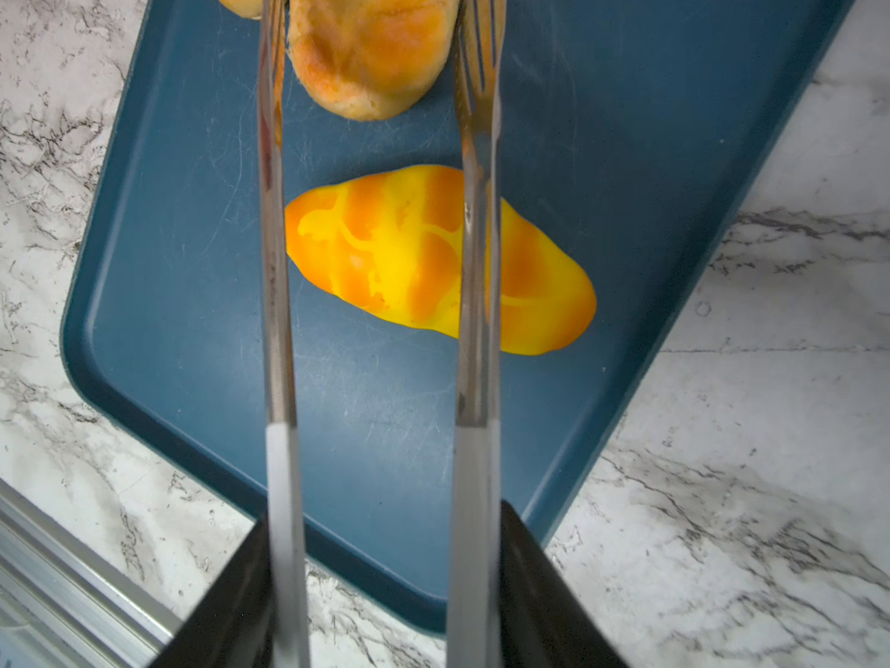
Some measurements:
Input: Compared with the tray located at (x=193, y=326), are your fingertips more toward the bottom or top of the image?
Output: bottom
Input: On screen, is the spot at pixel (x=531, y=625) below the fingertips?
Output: yes
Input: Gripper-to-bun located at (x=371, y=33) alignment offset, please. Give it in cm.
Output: left by 0.7 cm; up by 10.2 cm
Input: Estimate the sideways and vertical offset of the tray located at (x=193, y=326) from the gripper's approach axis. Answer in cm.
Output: left by 10.5 cm; down by 2.3 cm
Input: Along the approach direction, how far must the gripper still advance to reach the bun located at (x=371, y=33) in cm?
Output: approximately 11.0 cm
